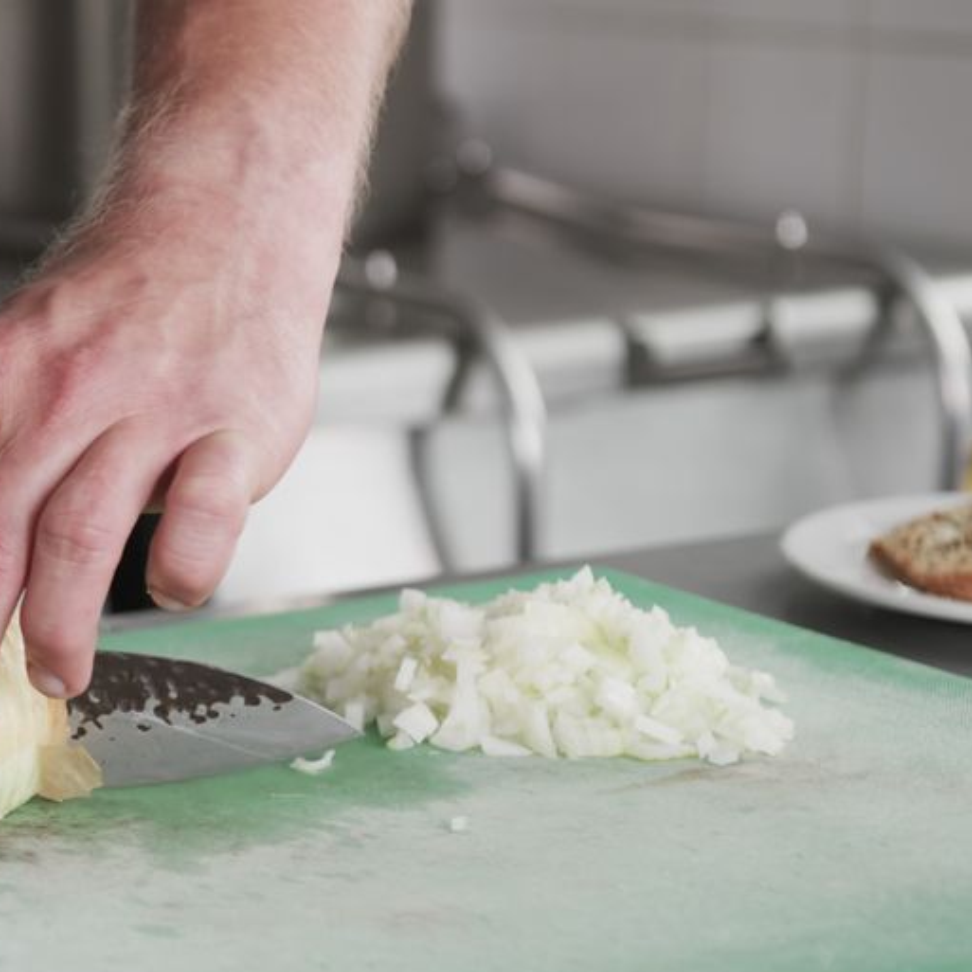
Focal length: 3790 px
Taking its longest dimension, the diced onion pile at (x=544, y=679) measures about 132 mm.
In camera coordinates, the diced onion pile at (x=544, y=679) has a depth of 1002 mm.
